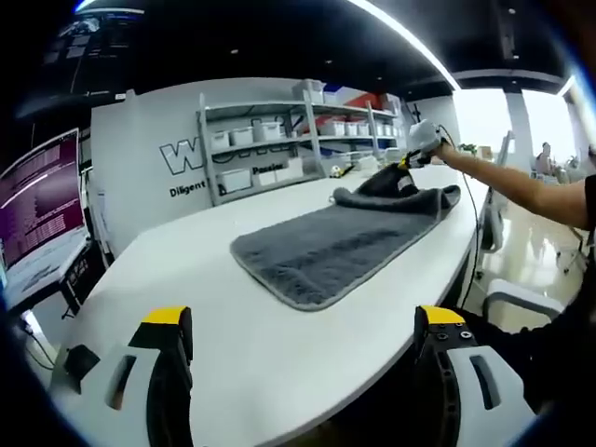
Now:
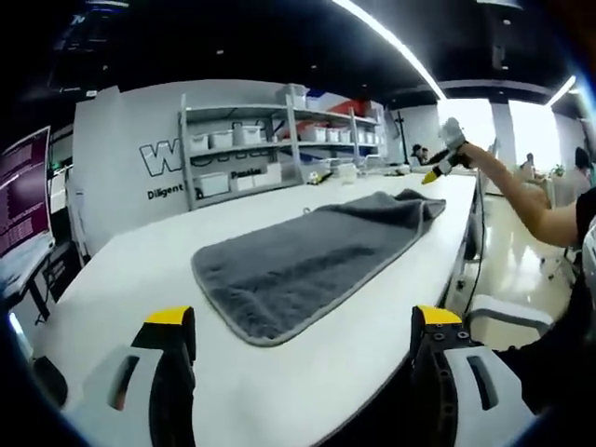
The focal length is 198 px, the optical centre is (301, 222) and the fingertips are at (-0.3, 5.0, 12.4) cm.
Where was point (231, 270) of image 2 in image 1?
[271, 254]
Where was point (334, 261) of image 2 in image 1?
[364, 242]
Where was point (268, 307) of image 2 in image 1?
[312, 280]
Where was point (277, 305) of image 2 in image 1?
[319, 278]
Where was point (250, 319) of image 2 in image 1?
[297, 290]
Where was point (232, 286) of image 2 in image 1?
[278, 265]
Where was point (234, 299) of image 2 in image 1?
[281, 275]
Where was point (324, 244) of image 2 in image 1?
[354, 228]
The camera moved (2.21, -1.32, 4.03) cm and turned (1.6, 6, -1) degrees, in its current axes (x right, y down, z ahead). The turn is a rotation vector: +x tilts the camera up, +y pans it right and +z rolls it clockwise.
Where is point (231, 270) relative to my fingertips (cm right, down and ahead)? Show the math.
Same point in image 1: (271, 254)
Lens distortion: too large to triangulate
Estimated depth ≈ 28.8 cm
Right of the camera ≈ -11.0 cm
Down from the camera ≈ 7.6 cm
From the fingertips = (right, down, depth) − fingertips = (-11.0, 7.6, 28.8) − (-0.3, 5.0, 12.4) = (-10.7, 2.6, 16.4) cm
Is that point where the fingertips would close? no
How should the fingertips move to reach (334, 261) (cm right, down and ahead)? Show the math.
Same point in image 1: (364, 242)
Lens distortion: small
With the camera's turn undone = (364, 242) rotated by (-1.6, -6, 1) degrees = (342, 248)
Disparity in y = 248 − 261 = -13 px
Pixels from centre = 248 − 222 = 26 px
Depth = (focal length × move down − pixels from centre × move ahead) ÷ disparity = (198 × (-1.32) − 26 × 4.03) ÷ (-13) = (-261.36 − 104.78) ÷ (-13) = -366.14 ÷ (-13) = 28.2 cm
Right of the camera = (x − centre x) × depth ÷ focal length = (334 − 301) × 28.2 ÷ 198 = 4.7 cm
Down from the camera = (y − centre y) × depth ÷ focal length = (261 − 222) × 28.2 ÷ 198 = 5.6 cm
From the fingertips = (right, down, depth) − fingertips = (4.7, 5.6, 28.2) − (-0.3, 5.0, 12.4) = (5.0, 0.6, 15.8) cm
Is that point where the fingertips would close? no
